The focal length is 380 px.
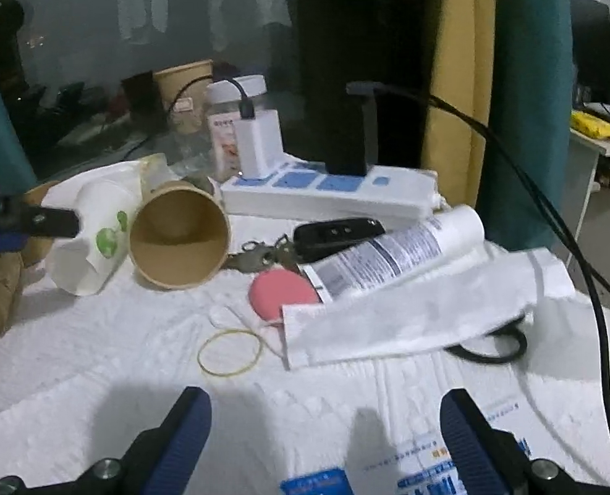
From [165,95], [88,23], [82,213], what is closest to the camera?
[82,213]

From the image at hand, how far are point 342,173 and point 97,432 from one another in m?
0.283

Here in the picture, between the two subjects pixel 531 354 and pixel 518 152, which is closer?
pixel 531 354

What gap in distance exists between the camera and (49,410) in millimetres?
184

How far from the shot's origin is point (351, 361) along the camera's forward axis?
0.644 feet

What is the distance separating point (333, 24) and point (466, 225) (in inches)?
32.97

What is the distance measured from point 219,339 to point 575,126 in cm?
87.2

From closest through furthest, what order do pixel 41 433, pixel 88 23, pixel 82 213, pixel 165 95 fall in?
1. pixel 41 433
2. pixel 82 213
3. pixel 165 95
4. pixel 88 23

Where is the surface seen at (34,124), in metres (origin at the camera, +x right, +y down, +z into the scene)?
(-0.542, -0.264, 0.590)

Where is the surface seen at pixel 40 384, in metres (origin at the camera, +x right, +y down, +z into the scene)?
(-0.186, 0.088, 0.203)

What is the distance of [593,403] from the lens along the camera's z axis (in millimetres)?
143

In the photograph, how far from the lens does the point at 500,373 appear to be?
0.569 feet

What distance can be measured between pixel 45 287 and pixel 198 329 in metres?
0.200

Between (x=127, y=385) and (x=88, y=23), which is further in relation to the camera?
(x=88, y=23)

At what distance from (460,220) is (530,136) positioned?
1.823 ft

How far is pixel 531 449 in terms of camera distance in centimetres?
13.3

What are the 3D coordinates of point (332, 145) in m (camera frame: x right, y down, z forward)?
(0.024, -0.092, 0.332)

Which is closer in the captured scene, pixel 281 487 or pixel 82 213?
pixel 281 487

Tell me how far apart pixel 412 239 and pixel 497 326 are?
0.269 feet

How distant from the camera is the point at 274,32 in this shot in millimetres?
1016

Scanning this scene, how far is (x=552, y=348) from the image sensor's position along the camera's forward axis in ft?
0.529

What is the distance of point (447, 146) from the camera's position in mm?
694

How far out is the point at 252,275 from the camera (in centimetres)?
27.6
